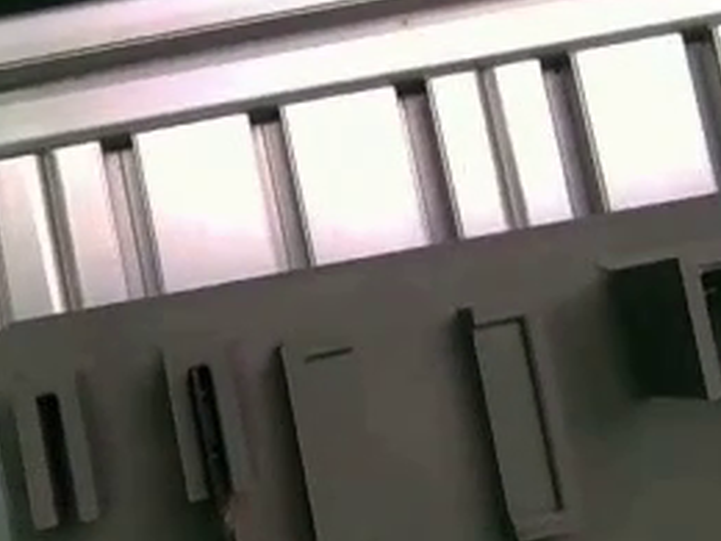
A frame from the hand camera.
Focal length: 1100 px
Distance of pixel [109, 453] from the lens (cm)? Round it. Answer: 27cm.
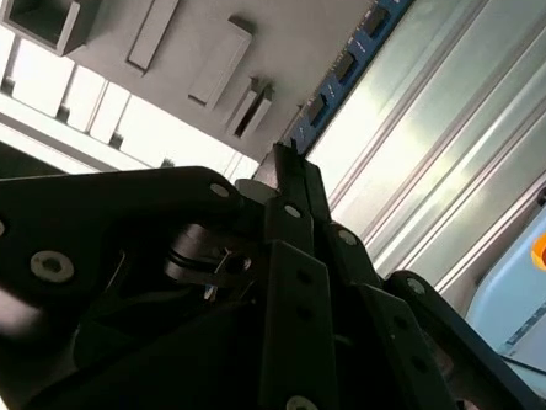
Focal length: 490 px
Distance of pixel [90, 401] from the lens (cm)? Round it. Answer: 6cm.
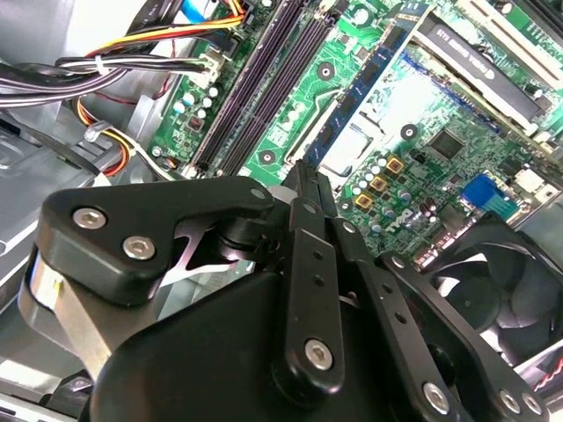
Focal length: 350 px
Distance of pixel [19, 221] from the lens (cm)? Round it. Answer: 16cm.
